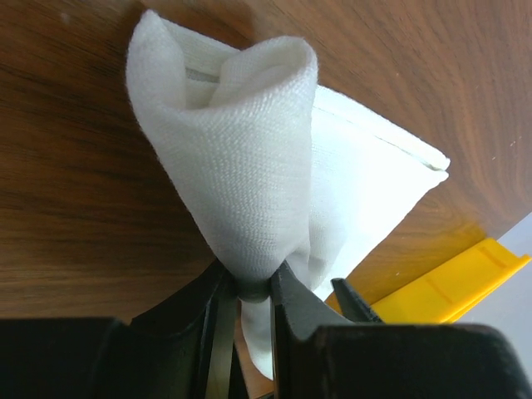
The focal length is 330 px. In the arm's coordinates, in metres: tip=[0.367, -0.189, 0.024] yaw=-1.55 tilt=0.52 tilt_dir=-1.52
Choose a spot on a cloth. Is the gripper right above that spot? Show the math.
Cloth: at (283, 168)
Going straight down, the gripper lands at: (242, 238)
Error right in the image ≈ 0.001 m
Error up in the image ≈ 0.066 m
Image right, in the arm's axes = (cos(yaw), sin(yaw)) = (cos(-1.55), sin(-1.55)) = (0.021, -1.000)
Image up, in the arm's axes = (-sin(yaw), cos(yaw)) = (1.000, 0.021)
Move = error right × image right + error up × image up = 0.001 × (0.021, -1.000) + 0.066 × (1.000, 0.021) = (0.066, 0.000) m
New position = tip + move = (0.367, -0.189) + (0.066, 0.000) = (0.433, -0.189) m
Distance to move = √(0.066² + 0.000²) = 0.066 m
Lined up (within 0.02 m)? 0.066 ≥ 0.02, so no
